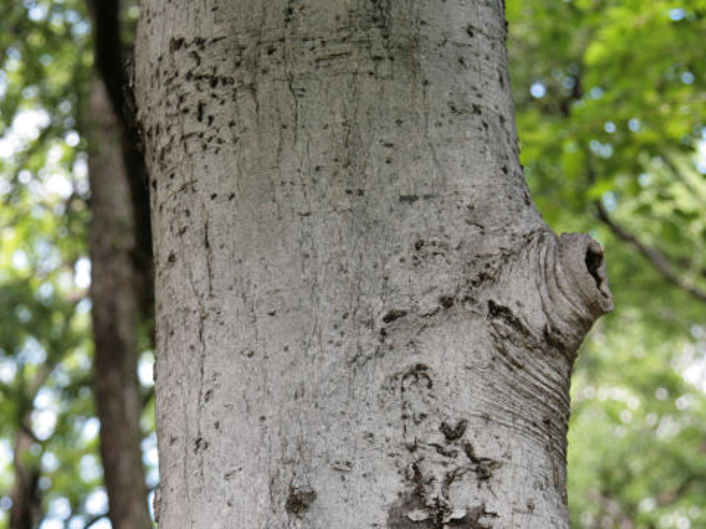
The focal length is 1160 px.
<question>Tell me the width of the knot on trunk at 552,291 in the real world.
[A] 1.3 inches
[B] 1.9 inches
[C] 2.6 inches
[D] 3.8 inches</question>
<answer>D</answer>
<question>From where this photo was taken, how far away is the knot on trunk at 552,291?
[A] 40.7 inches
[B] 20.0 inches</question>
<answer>A</answer>
